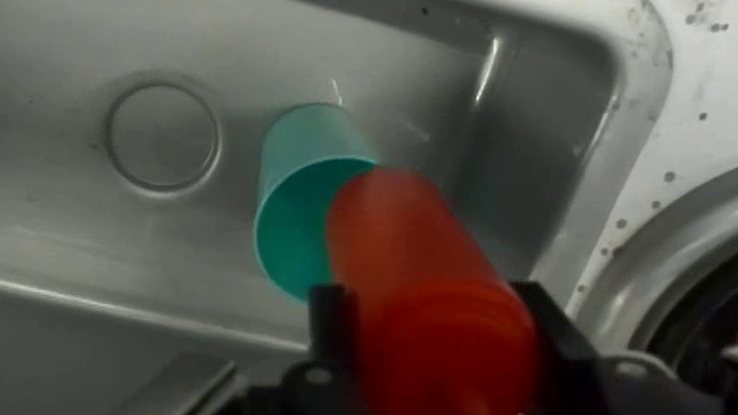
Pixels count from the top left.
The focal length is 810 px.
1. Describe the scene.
A gripper with black fingers holds a red, cup-like object over a metal sink basin. A teal cup lies on its side in the basin, with its opening facing the red object. A pale speckled surface and part of a round metal rim are visible on the right.
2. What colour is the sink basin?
Silvery grey
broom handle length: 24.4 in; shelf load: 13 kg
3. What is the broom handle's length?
24.4 in
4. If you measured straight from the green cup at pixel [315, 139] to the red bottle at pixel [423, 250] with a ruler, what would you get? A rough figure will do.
I'd say 8 cm.
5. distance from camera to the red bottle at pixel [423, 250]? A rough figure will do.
Looks like 16 cm.
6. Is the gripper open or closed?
It is partly open, with its fingers around an object.
